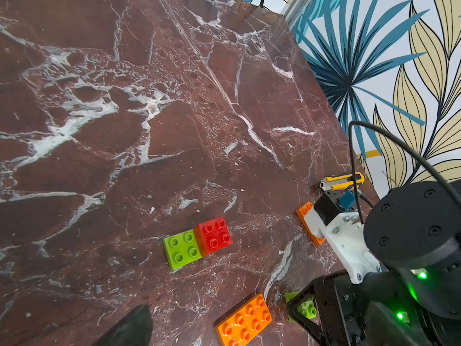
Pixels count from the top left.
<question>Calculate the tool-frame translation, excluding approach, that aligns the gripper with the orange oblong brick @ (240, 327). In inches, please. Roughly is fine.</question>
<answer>left by 1 in, down by 6 in</answer>
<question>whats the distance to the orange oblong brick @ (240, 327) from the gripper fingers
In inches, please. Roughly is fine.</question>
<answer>7 in</answer>
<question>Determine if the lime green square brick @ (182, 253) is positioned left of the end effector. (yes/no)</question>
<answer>yes</answer>
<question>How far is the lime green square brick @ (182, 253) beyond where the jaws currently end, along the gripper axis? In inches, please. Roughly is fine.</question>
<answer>5 in</answer>
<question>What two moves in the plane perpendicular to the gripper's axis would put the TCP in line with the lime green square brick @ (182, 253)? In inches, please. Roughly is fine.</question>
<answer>left by 3 in, down by 3 in</answer>
